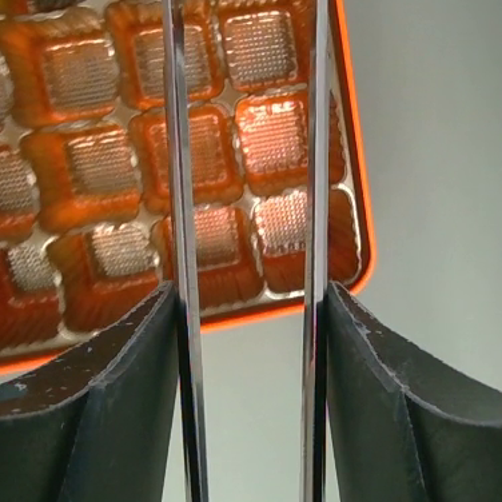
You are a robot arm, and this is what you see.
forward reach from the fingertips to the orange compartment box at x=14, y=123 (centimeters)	10.8
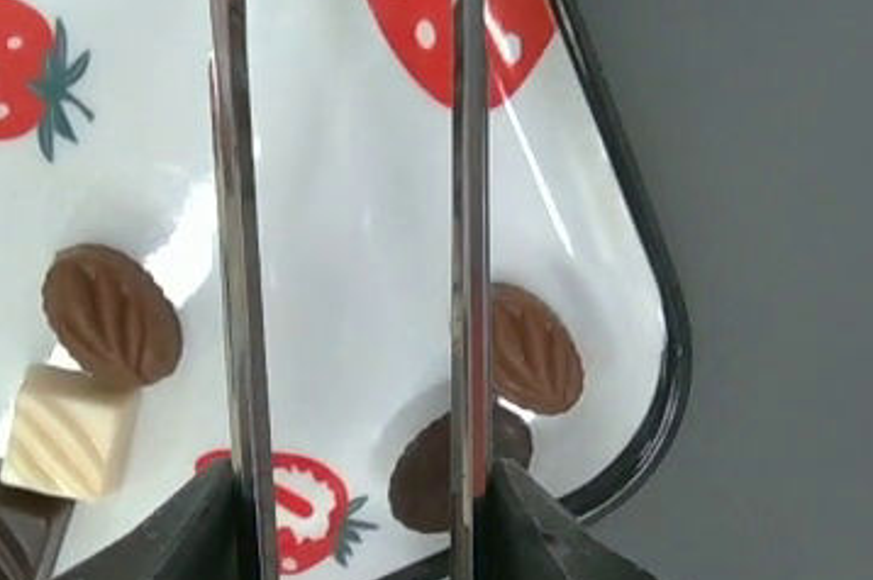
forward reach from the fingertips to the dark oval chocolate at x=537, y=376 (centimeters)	5.8
